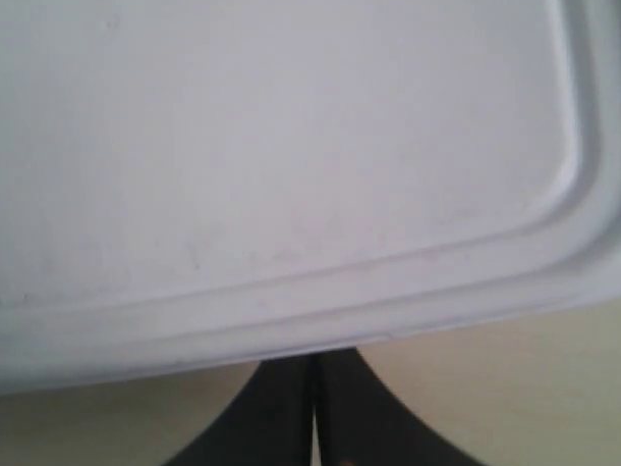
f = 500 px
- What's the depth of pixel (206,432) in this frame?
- About 7.2 centimetres
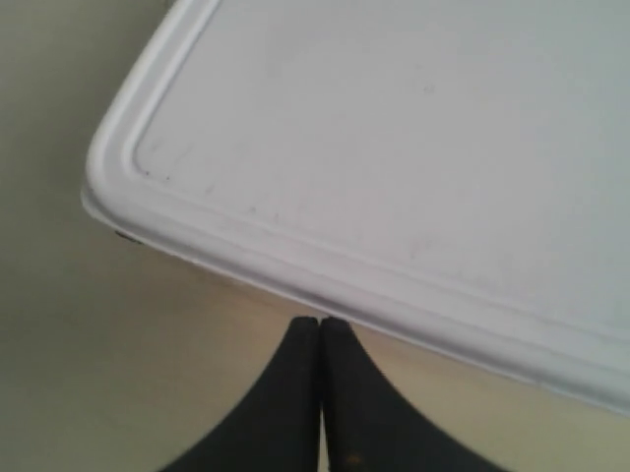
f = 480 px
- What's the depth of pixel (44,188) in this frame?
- About 23.8 centimetres
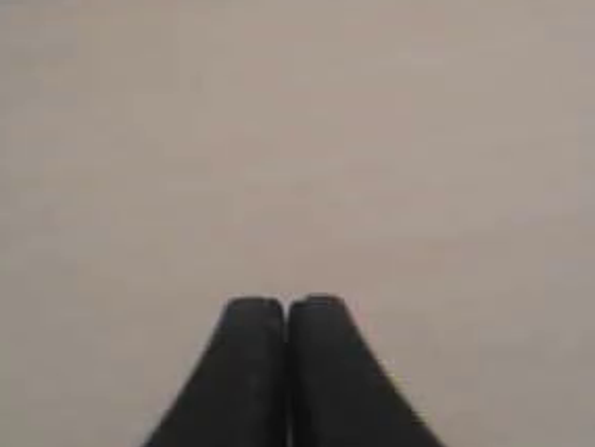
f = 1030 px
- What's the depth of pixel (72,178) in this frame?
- About 50.8 centimetres
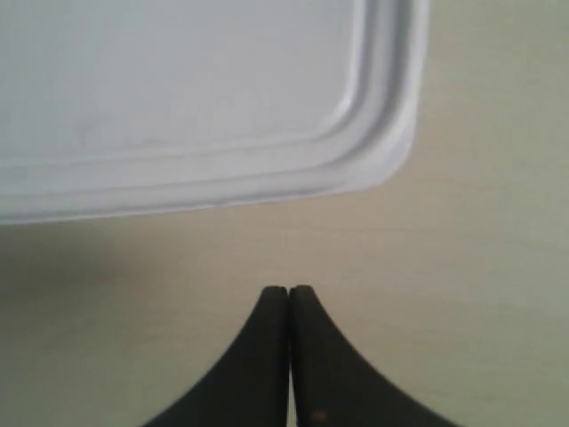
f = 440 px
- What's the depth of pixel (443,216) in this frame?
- About 16.5 centimetres
